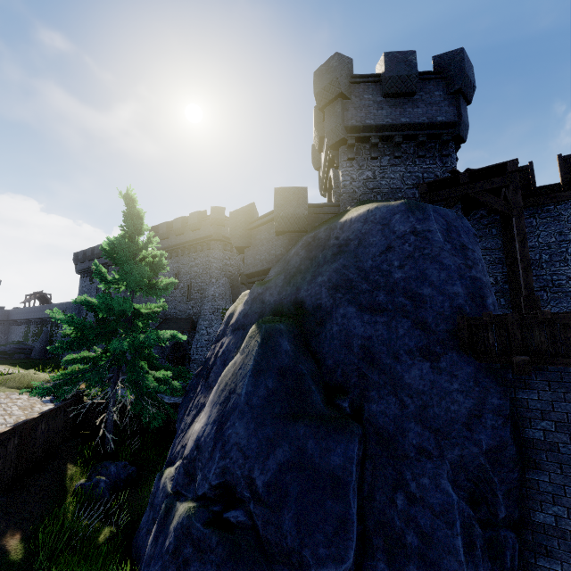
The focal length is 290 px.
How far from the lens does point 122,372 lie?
36.7 meters

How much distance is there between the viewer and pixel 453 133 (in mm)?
12070

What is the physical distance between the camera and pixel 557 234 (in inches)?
438

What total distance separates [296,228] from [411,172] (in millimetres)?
5642

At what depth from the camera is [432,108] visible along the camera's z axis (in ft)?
39.9

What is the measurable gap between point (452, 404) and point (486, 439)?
784mm

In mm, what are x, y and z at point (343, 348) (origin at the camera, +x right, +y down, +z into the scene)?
(1453, 1589, 7211)

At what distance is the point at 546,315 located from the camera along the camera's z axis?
18.6 ft

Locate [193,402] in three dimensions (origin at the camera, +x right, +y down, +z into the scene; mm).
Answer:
(-3060, 3888, 9461)

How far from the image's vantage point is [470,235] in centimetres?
860

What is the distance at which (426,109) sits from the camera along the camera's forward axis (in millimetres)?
12180

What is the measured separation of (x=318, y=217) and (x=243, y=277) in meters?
4.66

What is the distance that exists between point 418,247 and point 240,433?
6.49 meters

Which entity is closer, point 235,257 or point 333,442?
point 333,442

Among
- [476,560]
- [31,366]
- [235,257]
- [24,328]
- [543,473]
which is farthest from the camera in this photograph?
[24,328]

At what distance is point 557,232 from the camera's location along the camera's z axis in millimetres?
11141

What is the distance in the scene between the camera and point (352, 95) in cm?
1247

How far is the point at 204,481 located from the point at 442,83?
54.4 ft

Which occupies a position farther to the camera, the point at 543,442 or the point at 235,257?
the point at 235,257

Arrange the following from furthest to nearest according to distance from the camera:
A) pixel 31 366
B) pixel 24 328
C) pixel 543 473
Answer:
1. pixel 24 328
2. pixel 31 366
3. pixel 543 473

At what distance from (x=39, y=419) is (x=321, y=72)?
1690 centimetres

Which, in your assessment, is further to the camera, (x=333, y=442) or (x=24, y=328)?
(x=24, y=328)

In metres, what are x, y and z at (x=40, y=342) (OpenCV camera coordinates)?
(-46.59, 10.78, 54.31)
